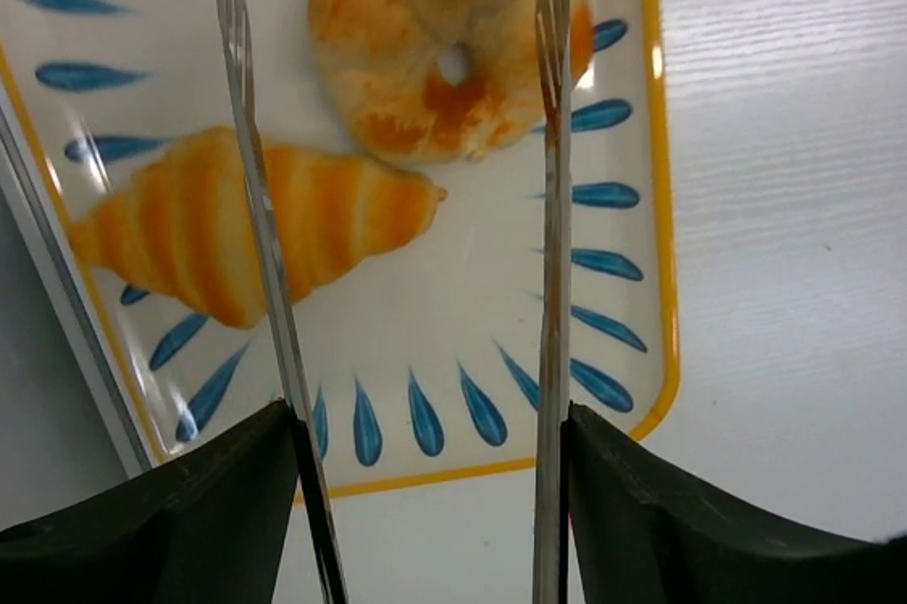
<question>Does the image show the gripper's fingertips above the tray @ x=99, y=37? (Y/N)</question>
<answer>N.</answer>
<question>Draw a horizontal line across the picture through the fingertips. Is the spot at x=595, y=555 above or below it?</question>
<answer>The spot at x=595, y=555 appears below the fingertips in the picture.</answer>
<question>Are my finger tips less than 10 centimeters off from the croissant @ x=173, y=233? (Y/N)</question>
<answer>N</answer>
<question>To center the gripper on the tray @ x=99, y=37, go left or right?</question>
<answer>Easy: left.</answer>
